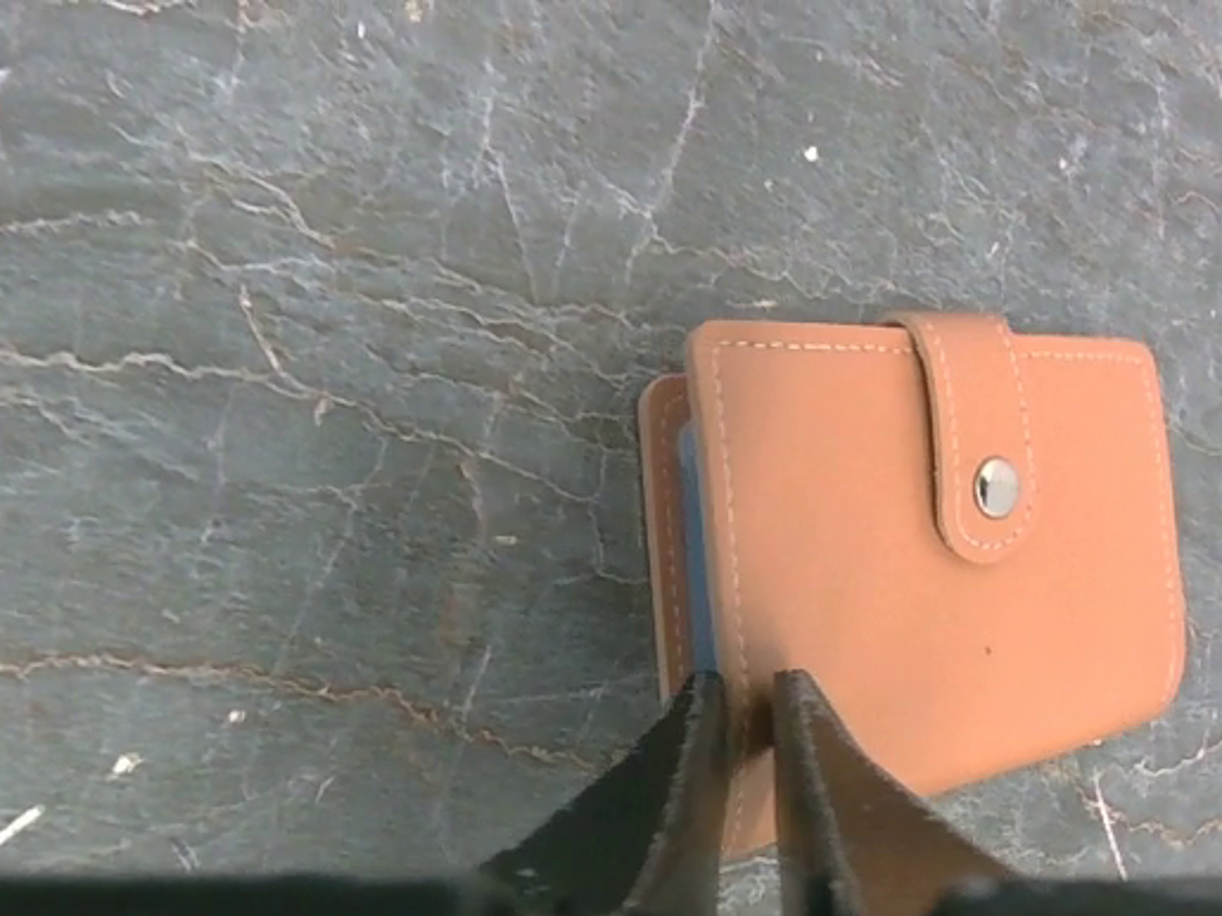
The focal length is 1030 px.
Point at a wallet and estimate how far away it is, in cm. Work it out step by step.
Location: (912, 485)
Endpoints: (893, 315), (934, 793)
Span in pixels = √((934 − 893)² + (793 − 315)²) = 480 px
Real span ≈ 7.4 cm
Depth = focal length × real span ÷ span in pixels = 1030 × 7.4 ÷ 480 = 15.9 cm
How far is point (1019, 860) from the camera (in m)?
0.21
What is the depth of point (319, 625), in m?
0.13
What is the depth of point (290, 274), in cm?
12.6
